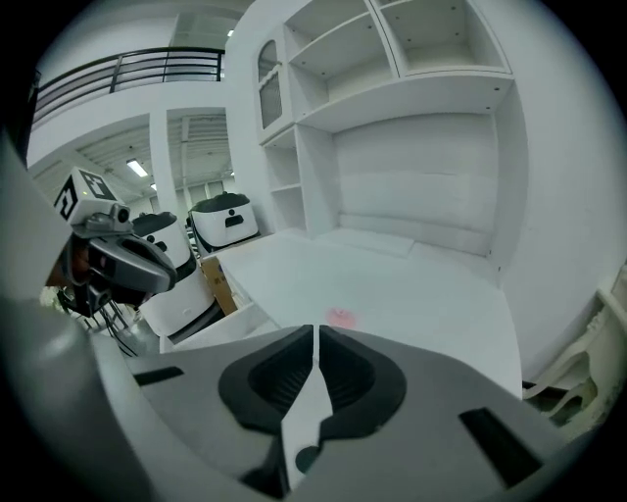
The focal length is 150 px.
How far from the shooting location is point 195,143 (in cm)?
218.1

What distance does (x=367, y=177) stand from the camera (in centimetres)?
61.7

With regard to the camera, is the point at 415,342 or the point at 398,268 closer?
the point at 415,342

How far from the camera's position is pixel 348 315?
267 mm

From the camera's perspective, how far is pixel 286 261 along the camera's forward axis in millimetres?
507

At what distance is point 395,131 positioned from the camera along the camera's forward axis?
17.77 inches

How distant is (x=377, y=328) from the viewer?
0.23 metres

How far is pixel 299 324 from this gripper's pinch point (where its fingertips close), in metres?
0.17

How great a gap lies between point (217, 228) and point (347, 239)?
1.04m

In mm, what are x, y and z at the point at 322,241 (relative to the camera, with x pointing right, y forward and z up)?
(36, 641, 44)

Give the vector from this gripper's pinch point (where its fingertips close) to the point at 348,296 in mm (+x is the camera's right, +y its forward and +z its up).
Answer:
(82, 210, -47)

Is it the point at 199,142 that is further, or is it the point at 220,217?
the point at 199,142

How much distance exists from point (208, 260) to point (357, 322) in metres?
0.97

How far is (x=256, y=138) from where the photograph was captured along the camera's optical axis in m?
1.10

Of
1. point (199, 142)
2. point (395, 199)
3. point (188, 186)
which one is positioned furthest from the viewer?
point (188, 186)

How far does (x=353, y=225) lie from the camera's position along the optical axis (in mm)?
747

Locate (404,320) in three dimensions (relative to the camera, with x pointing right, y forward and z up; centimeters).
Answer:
(16.6, 23.5, -12.7)

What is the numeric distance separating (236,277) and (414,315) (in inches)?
19.11

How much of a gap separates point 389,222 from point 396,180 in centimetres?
17.9

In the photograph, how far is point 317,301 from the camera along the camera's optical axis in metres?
0.31

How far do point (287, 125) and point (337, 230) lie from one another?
537 mm

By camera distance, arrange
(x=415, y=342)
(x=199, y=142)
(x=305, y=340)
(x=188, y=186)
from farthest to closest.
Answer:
(x=188, y=186), (x=199, y=142), (x=415, y=342), (x=305, y=340)

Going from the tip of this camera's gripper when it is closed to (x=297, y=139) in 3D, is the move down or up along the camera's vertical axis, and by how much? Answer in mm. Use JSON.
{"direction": "up", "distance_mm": 505}

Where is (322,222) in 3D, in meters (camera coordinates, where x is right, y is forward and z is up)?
(0.041, 0.717, 0.146)

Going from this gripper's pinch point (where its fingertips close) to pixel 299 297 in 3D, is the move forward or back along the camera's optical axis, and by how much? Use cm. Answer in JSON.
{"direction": "forward", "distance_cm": 22.4}

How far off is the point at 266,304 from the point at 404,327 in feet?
0.93
